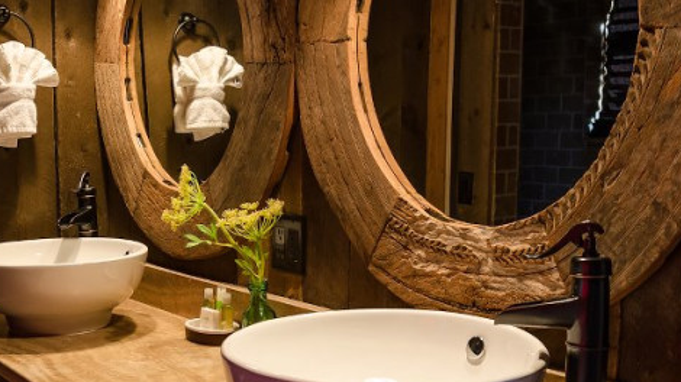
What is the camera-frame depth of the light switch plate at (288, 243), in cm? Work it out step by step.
Opposite edges: (288, 214), (288, 272)
Physical span across the line of sight ≈ 12.5 cm
Apparent span = 272 - 214 = 58 px
Focal length ≈ 870 px
Depth = focal length · physical span / apparent span = 870 · 12.5 / 58 = 187.5 cm
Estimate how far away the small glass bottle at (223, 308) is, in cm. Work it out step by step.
Opposite edges: (222, 285), (226, 330)
Physical span across the line of sight ≈ 9.6 cm
Apparent span = √((226 - 222)² + (330 - 285)²) = 45 px
Depth = focal length · physical span / apparent span = 870 · 9.6 / 45 = 185.6 cm
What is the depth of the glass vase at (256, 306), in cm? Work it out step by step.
Opposite edges: (262, 279), (262, 321)
Physical span across the line of sight ≈ 8.4 cm
Apparent span = 321 - 279 = 42 px
Depth = focal length · physical span / apparent span = 870 · 8.4 / 42 = 174.0 cm
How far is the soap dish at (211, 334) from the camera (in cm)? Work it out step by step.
Opposite edges: (184, 323), (239, 329)
Physical span across the line of sight ≈ 11.9 cm
Apparent span = √((239 - 184)² + (329 - 323)²) = 55 px
Depth = focal length · physical span / apparent span = 870 · 11.9 / 55 = 188.2 cm
